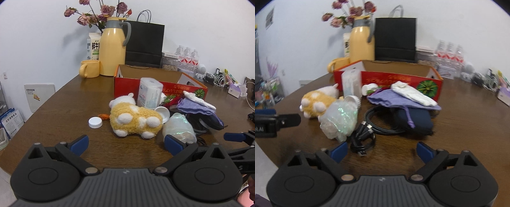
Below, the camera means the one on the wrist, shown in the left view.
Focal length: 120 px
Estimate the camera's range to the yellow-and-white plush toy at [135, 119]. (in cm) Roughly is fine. That's 21 cm.
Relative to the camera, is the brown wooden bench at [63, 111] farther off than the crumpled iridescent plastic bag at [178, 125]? Yep
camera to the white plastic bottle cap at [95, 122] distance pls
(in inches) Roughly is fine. Depth: 10 in.
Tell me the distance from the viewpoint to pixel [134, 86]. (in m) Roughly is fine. I'd say 0.34 m.
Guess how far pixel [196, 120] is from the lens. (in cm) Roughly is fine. Its depth is about 27 cm.
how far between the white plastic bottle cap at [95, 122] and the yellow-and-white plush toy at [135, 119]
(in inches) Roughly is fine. Around 4 in.
